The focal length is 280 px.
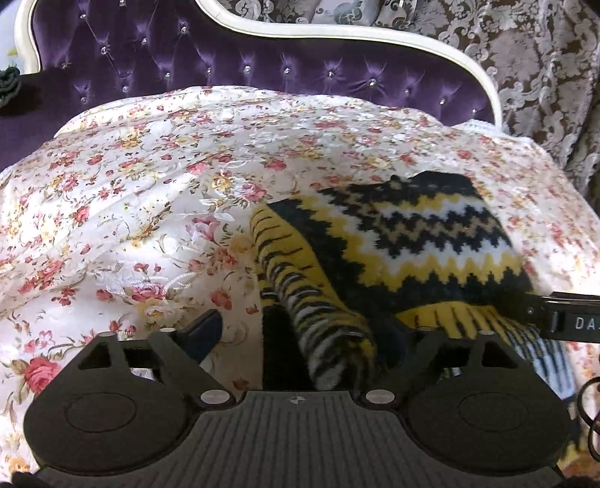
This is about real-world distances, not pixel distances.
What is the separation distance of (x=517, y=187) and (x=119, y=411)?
0.529 meters

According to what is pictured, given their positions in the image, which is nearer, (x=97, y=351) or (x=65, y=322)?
(x=97, y=351)

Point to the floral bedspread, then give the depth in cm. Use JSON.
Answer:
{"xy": [149, 180], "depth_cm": 25.4}

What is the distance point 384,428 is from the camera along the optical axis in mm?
48

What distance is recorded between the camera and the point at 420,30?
0.455m

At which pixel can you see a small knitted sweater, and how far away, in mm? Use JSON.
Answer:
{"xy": [419, 244], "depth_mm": 162}

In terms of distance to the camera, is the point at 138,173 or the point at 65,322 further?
the point at 138,173

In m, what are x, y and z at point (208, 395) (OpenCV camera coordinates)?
(-0.022, 0.036, 0.060)

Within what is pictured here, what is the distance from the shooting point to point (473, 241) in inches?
6.46

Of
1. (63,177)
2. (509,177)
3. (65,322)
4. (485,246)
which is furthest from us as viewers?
(509,177)

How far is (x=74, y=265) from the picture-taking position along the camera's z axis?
185mm

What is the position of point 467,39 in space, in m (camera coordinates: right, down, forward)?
(0.427, -0.521, 0.442)

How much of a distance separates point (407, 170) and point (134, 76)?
2.007 ft

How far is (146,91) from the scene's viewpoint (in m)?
0.505

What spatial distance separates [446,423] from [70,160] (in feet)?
1.481

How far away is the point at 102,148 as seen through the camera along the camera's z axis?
30.4 centimetres

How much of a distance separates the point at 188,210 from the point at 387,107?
0.512m

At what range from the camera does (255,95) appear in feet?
1.552

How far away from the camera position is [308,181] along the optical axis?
0.869 ft
